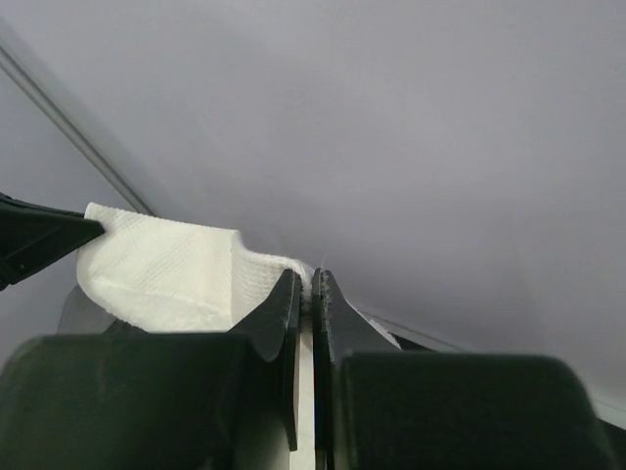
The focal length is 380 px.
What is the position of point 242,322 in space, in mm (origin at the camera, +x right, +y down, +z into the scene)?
(-18, 22, 94)

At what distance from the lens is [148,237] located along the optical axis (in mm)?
304

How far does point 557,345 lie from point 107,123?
2.312 ft

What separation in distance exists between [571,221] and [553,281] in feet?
0.230

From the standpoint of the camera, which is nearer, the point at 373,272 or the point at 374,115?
the point at 374,115

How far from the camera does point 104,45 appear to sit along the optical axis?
0.450 metres

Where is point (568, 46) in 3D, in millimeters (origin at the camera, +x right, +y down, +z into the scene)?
(123, -91, 183)

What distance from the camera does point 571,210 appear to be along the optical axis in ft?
0.811

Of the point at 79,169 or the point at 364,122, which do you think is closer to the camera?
the point at 364,122

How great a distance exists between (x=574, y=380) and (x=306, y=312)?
0.315ft

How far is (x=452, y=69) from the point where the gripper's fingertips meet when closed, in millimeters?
162

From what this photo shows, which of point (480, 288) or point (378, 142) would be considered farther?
point (480, 288)

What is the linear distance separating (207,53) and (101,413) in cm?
37.4

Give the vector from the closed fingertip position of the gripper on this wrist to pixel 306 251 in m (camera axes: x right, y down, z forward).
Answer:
(-0.008, 0.005, 0.389)

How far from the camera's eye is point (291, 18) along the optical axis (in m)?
0.265

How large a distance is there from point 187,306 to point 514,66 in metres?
0.255

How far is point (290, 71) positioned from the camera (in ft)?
1.001

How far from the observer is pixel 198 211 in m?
0.694

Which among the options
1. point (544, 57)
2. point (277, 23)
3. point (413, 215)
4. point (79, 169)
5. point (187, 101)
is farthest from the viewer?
point (79, 169)

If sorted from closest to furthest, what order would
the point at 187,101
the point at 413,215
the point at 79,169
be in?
the point at 413,215
the point at 187,101
the point at 79,169

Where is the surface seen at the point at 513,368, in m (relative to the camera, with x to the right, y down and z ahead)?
(0.017, 0.012, 0.033)

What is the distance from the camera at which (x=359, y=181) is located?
356 millimetres

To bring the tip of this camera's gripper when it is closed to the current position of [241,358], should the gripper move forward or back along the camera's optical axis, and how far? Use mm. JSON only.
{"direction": "back", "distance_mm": 109}

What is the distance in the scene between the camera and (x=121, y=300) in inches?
11.82

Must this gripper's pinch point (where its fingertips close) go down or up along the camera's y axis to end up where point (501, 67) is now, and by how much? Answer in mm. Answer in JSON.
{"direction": "up", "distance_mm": 110}

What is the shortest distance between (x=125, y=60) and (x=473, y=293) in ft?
1.531

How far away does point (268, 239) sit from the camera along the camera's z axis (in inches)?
23.37
